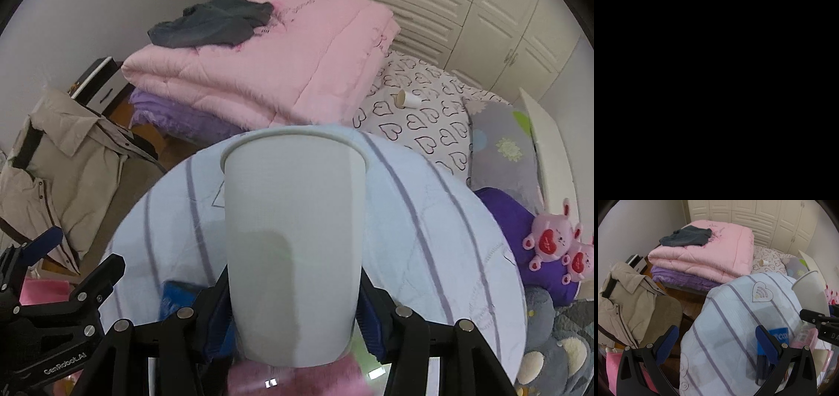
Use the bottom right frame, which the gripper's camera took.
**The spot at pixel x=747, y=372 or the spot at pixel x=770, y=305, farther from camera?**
spot at pixel x=770, y=305

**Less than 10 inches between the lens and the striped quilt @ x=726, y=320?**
yep

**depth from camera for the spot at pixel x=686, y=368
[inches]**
5.7

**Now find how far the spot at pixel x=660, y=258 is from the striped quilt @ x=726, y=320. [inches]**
33.6

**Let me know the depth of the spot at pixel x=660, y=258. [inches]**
27.4

